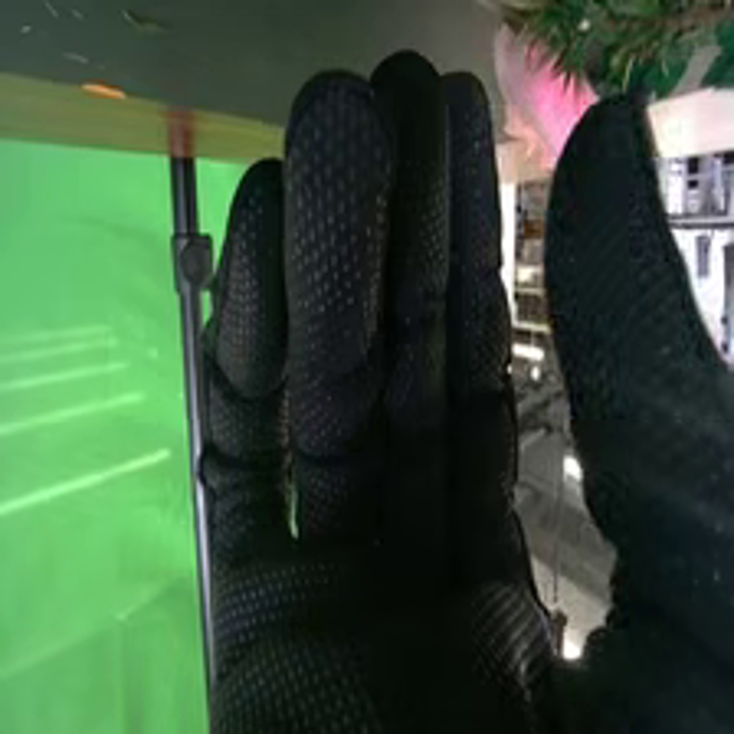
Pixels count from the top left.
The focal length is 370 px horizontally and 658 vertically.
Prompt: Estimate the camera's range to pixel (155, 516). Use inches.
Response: ~41.7 inches

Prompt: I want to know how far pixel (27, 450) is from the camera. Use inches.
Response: ~34.1 inches

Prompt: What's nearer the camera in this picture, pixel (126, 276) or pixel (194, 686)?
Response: pixel (126, 276)

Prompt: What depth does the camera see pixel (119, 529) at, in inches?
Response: ~39.5 inches

